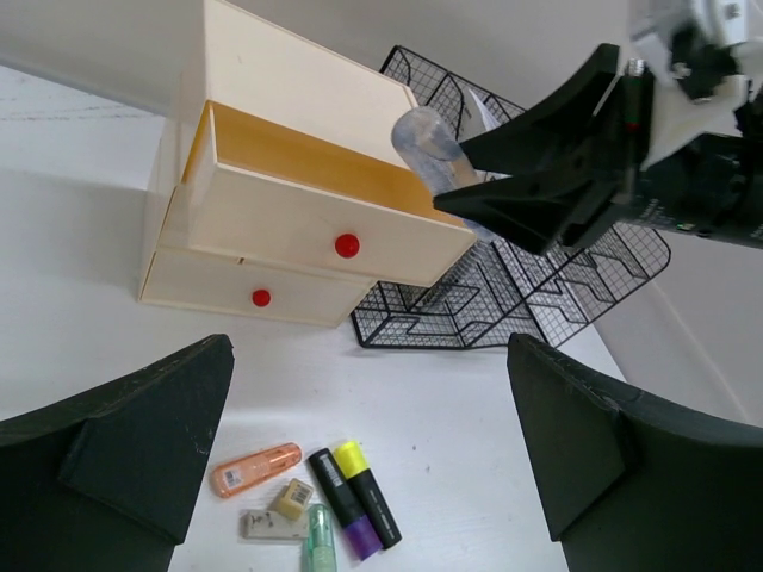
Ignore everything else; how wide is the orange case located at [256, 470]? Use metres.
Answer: ~0.027 metres.
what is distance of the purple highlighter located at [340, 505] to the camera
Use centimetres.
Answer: ~43.0 centimetres.
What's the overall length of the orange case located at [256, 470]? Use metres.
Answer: ~0.086 metres.
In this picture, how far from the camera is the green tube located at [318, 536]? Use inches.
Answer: ~15.9 inches.
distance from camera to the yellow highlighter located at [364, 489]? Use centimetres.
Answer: ~45.1 centimetres.
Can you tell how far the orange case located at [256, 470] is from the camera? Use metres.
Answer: ~0.409 metres.
